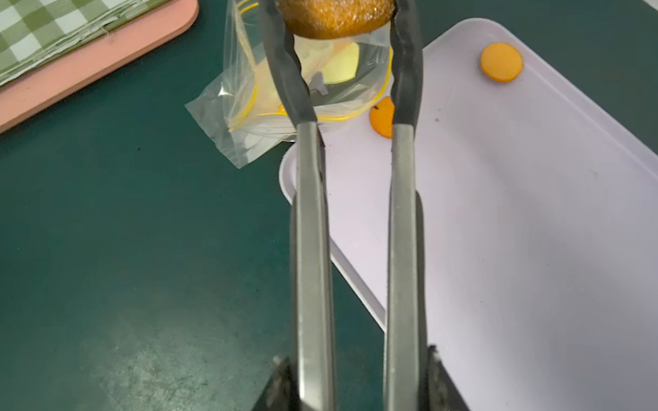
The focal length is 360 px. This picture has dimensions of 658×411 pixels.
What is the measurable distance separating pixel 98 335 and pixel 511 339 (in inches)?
12.35

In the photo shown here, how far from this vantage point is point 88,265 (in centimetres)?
31.7

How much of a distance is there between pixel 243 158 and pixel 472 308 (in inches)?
9.05

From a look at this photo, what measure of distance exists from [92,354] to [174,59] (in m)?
0.261

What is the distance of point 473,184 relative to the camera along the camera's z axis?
0.315 meters

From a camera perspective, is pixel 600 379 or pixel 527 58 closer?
pixel 600 379

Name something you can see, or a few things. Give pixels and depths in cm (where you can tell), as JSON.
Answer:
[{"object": "folded green checked cloth", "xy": [7, 0], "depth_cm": 39.8}, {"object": "clear resealable bag", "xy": [250, 91]}, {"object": "lilac tray", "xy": [609, 253], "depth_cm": 28.9}]

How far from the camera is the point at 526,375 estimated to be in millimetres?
266

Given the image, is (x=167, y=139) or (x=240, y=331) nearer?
(x=240, y=331)

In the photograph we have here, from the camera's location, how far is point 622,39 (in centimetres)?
35.9

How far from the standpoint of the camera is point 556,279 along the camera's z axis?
286 mm

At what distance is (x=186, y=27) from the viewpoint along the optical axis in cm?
38.3

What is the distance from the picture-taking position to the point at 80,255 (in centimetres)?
32.1

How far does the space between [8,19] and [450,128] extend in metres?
0.465

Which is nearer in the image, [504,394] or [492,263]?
[504,394]

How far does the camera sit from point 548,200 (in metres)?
0.307

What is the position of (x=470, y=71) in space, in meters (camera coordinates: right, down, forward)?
(0.145, -0.129, 0.353)

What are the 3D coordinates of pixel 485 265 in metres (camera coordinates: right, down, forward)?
(0.129, 0.045, 0.293)
